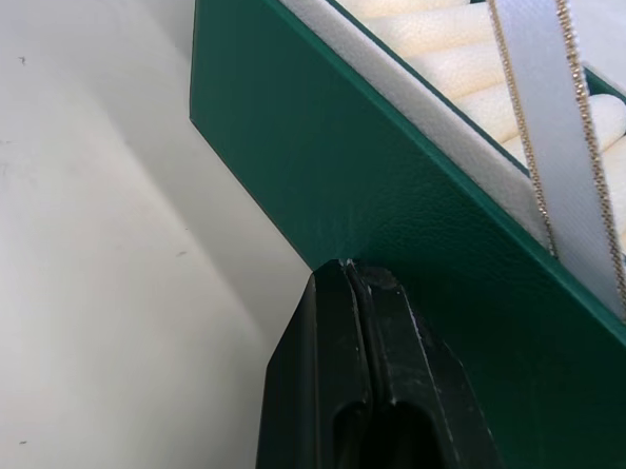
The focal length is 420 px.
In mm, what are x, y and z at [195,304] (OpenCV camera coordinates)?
(-29, 17, 103)

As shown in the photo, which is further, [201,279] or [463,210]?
[201,279]

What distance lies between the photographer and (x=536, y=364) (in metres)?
0.072

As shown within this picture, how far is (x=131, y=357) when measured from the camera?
0.093 meters

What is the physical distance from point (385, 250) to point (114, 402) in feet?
0.215

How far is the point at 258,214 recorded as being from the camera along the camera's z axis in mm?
122

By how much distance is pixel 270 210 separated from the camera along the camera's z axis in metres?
0.123

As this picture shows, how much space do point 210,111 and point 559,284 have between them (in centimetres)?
9.9

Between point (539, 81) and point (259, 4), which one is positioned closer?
point (539, 81)

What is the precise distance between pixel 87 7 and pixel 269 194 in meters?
0.103

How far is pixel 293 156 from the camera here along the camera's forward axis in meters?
0.103

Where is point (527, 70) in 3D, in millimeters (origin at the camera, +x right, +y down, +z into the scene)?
(32, -25, 62)

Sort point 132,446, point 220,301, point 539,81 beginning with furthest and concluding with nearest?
point 220,301 > point 132,446 > point 539,81

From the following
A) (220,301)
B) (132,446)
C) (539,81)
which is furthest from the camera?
(220,301)

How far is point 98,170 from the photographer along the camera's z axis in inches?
4.54

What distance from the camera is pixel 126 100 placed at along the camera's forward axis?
131mm

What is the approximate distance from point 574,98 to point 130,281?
98mm

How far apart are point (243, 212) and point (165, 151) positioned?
3.1cm

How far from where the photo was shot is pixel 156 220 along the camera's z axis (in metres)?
0.112

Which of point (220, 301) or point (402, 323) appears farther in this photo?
point (220, 301)

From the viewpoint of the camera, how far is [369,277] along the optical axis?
0.250ft

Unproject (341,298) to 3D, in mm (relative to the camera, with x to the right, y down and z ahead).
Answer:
(5, 11, 70)

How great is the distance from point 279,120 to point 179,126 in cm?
4.6
